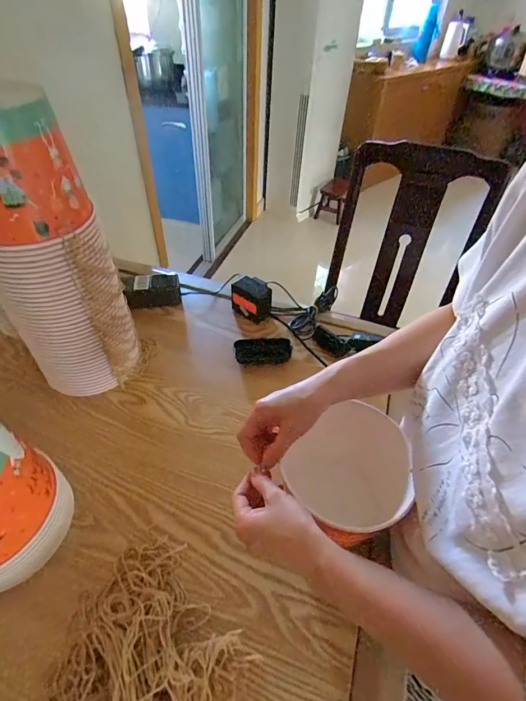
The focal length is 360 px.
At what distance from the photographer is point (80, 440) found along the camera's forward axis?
562mm

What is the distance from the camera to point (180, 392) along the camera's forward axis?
2.081 ft

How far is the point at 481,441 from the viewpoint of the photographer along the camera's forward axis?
279 millimetres

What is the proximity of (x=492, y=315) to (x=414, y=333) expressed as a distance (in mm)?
123

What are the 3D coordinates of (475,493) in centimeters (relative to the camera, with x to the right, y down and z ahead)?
(15.9, 10.6, 27.1)

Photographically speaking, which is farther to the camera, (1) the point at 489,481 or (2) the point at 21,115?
(2) the point at 21,115

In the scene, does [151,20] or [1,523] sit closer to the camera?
[1,523]

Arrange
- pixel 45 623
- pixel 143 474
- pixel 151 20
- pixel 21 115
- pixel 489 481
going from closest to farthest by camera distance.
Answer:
1. pixel 489 481
2. pixel 21 115
3. pixel 45 623
4. pixel 143 474
5. pixel 151 20

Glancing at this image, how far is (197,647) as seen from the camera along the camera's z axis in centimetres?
38.5

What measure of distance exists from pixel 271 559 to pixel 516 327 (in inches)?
15.28

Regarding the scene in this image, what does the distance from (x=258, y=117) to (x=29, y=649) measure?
8.973 feet

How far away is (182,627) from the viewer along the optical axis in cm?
39.9

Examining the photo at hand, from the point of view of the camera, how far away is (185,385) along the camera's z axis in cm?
64.6

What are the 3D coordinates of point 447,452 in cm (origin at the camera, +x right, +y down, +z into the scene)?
(17.0, 9.5, 33.6)

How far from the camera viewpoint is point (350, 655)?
40.0 centimetres

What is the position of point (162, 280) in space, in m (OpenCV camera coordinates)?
(-0.217, -0.150, 0.783)

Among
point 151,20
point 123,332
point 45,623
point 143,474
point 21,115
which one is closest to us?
point 21,115

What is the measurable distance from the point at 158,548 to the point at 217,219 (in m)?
2.23

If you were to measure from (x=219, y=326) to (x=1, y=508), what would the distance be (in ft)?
1.57

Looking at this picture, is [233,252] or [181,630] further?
[233,252]

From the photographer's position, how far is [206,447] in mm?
566

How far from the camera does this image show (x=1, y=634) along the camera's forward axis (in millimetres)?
403

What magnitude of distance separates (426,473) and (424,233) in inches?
38.40
